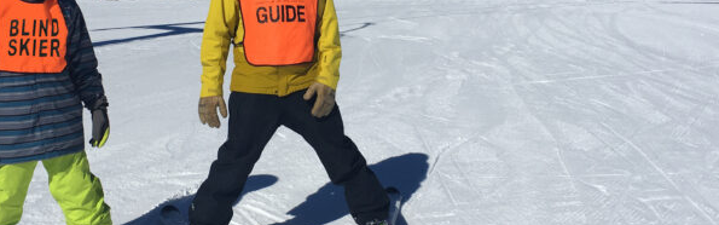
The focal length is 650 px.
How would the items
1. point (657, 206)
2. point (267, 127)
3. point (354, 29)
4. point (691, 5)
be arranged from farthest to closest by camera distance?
point (691, 5)
point (354, 29)
point (657, 206)
point (267, 127)

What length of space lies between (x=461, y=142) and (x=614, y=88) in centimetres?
279

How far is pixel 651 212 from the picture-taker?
376 cm

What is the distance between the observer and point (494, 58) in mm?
8930

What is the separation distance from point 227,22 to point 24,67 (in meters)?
0.80

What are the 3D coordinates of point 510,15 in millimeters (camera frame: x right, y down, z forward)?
(3127, -2035, 13790)

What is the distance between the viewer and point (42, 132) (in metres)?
2.37

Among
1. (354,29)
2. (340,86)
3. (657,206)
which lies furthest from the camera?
(354,29)

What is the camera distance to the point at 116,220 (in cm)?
337

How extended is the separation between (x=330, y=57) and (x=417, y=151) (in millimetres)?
2221

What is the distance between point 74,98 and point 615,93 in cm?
575

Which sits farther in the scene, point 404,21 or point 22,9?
point 404,21

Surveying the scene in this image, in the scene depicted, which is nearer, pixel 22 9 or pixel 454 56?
pixel 22 9

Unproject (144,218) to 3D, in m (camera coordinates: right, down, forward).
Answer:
(-1.15, 0.56, 3.40)

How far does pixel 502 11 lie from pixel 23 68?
13080mm

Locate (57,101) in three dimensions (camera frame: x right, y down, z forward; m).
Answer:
(-1.17, -0.04, 2.43)

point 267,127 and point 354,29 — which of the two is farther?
point 354,29

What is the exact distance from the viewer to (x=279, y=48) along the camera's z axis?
264 cm

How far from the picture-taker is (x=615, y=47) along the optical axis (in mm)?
9741

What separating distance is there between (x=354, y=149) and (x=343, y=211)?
79 centimetres

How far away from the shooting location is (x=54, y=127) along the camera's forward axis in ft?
7.91

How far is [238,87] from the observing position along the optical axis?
2.70 meters

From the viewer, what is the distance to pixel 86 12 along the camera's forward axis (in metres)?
14.3
